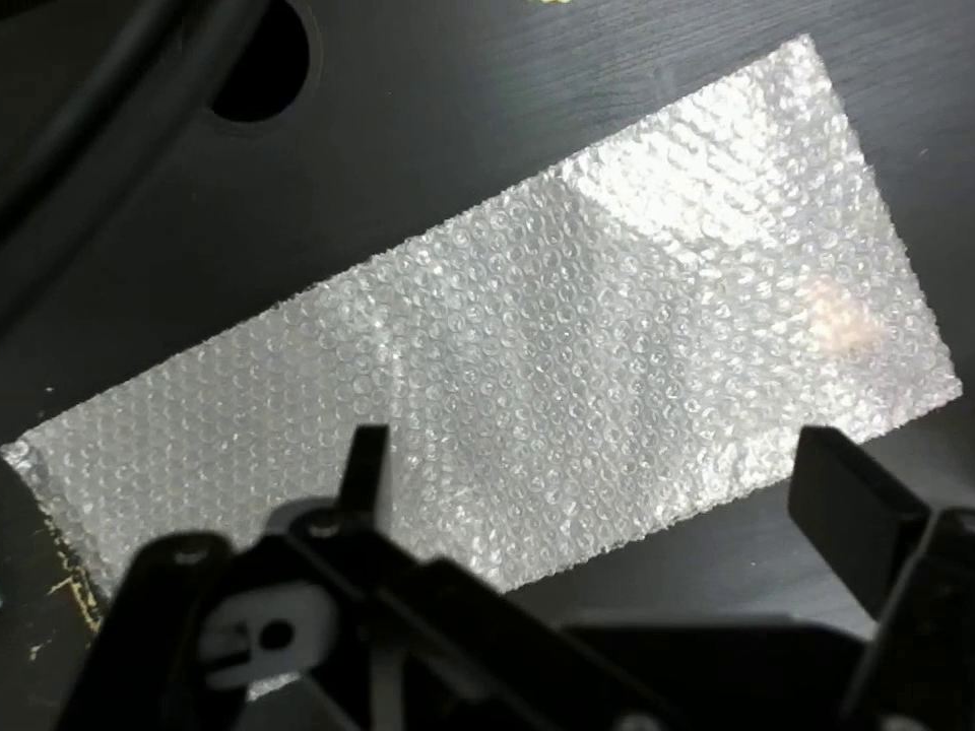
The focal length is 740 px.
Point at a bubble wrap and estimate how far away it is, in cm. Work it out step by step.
Position in the image: (492, 345)
Edge pixels: (403, 242), (569, 568)
Apparent span = sqrt((569 - 403)^2 + (568 - 242)^2) = 366 px
Real span: about 21.7 cm
Depth = focal length * real span / apparent span = 740 * 21.7 / 366 = 43.9 cm
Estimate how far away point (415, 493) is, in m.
0.44
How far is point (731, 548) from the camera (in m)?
0.45
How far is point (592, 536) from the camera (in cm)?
44.5
